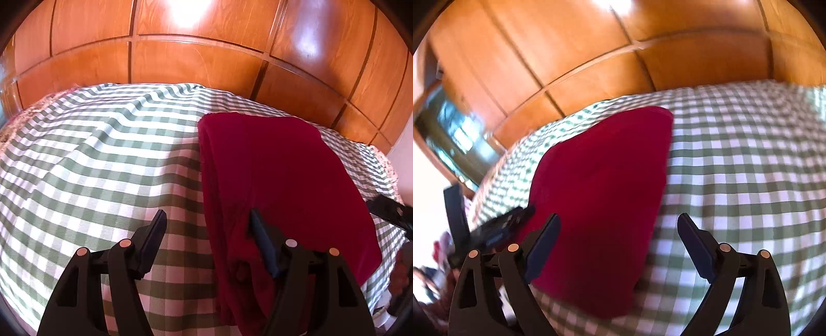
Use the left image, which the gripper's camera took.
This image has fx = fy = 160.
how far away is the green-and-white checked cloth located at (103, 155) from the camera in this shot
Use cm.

18.4

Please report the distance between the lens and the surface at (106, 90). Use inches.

13.0

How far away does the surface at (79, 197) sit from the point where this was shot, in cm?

13.7

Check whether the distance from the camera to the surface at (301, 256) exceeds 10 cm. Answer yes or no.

no

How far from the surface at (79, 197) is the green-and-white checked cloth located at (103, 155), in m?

0.070

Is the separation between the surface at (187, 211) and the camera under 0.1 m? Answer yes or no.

no

